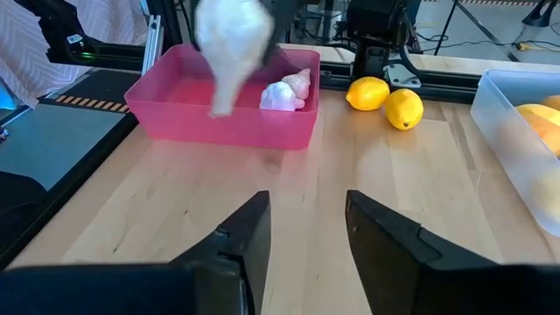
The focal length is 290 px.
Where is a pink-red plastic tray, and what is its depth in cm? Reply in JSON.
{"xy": [176, 92], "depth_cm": 50.0}
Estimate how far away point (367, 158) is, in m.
0.378
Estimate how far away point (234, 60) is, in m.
0.139
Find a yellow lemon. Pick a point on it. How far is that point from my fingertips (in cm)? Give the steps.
Where the fingertips would meet: at (306, 204), depth ≈ 10.9 cm
Yellow lemon: at (368, 91), depth ≈ 43.6 cm
Forward = object depth - fingertip depth = 43.6 - 10.9 = 32.7 cm
Right of the fingertips ≈ 12.7 cm
Down from the fingertips ≈ -11.8 cm
Distance = √(forward² + right² + down²) = √(32.7² + 12.7² + (-11.8)²) = 37.0 cm
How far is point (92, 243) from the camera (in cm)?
28.5
